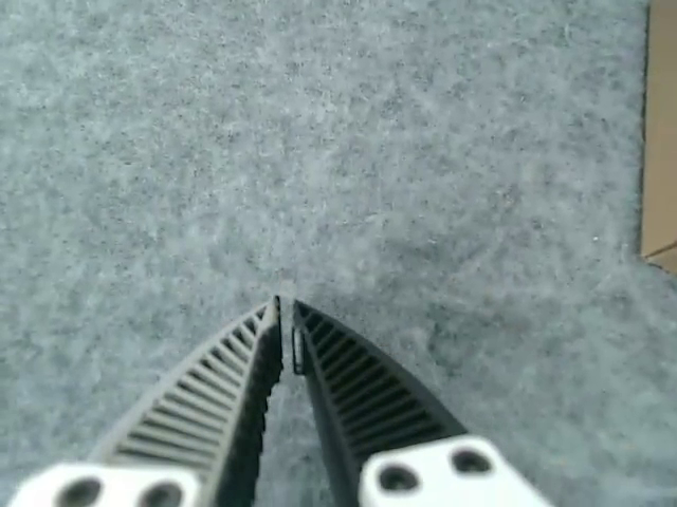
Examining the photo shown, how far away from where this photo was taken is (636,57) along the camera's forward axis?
0.215 meters

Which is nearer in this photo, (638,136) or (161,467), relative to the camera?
(161,467)

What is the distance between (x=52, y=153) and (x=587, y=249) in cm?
19.6

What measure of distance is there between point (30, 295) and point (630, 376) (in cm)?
20.3

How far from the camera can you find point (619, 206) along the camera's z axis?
0.190m

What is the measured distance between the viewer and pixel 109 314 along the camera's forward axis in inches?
5.94

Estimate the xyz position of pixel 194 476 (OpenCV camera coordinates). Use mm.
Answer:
(-20, 33, 71)

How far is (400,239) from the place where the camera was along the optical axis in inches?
6.80

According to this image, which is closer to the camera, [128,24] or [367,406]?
[367,406]

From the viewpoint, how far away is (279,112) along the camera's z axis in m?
0.181

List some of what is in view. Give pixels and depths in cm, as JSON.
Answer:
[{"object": "bench", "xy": [318, 127], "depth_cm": 18.2}]

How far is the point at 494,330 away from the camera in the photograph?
16.7cm

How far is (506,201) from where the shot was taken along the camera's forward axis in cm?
18.4

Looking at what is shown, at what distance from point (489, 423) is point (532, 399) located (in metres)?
0.018

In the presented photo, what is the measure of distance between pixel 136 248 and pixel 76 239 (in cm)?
1.9

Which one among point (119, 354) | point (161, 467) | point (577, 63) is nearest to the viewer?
point (161, 467)

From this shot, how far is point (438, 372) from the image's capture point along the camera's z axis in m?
0.159

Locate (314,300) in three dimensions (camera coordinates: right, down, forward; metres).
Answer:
(-0.005, 0.016, 0.160)
